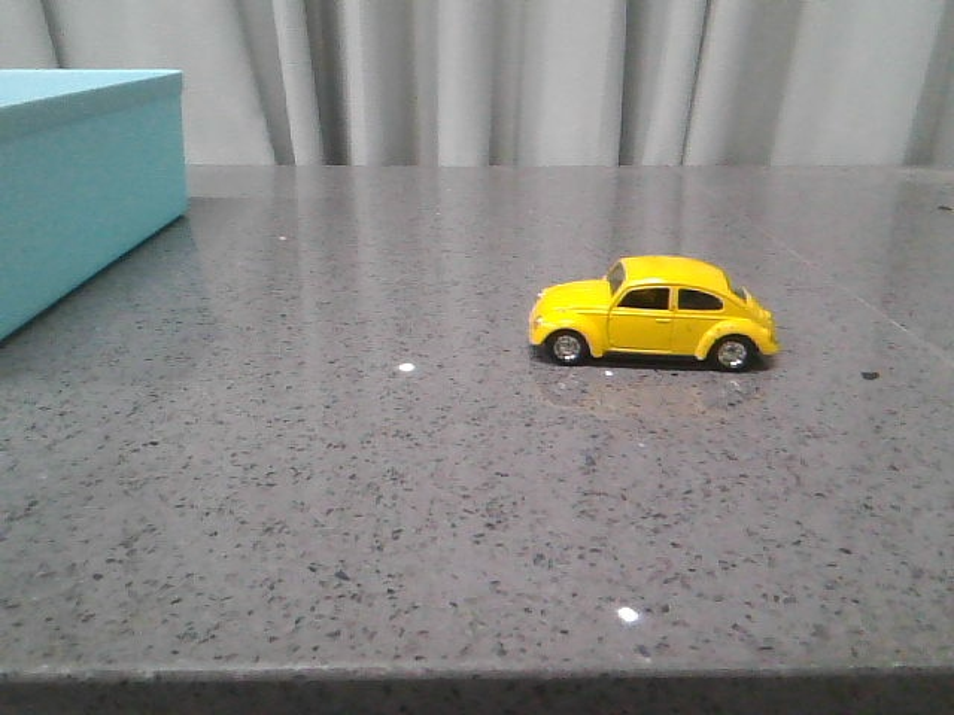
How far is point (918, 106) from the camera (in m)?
0.740
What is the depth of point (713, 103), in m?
0.732
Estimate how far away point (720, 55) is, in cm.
71.6
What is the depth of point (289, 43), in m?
0.715
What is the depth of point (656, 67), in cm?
73.4
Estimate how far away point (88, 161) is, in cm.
40.0
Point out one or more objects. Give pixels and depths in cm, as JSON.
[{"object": "yellow toy beetle car", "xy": [687, 307], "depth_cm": 30.3}, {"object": "white pleated curtain", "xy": [270, 82], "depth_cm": 79.1}]
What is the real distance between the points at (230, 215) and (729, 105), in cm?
52.3
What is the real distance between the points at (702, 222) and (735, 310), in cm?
50.2
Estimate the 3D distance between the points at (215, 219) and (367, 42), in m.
0.240
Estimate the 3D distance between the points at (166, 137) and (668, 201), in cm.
48.6
